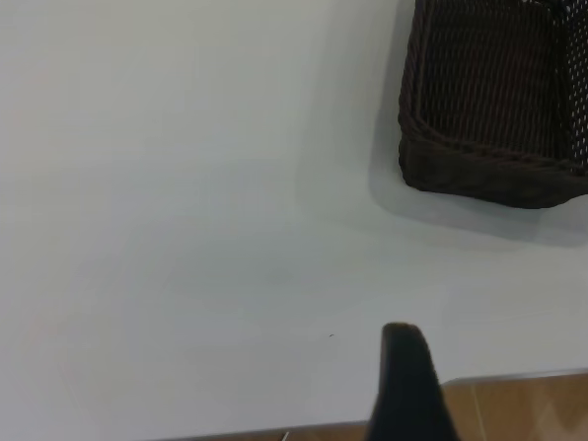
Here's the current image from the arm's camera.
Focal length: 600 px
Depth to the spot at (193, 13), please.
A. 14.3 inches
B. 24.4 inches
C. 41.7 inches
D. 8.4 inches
B.
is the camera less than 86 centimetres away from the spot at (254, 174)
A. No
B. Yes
B.
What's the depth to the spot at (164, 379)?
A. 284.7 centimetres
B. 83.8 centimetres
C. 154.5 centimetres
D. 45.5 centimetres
D.
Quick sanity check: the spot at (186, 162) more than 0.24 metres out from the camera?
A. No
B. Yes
B.
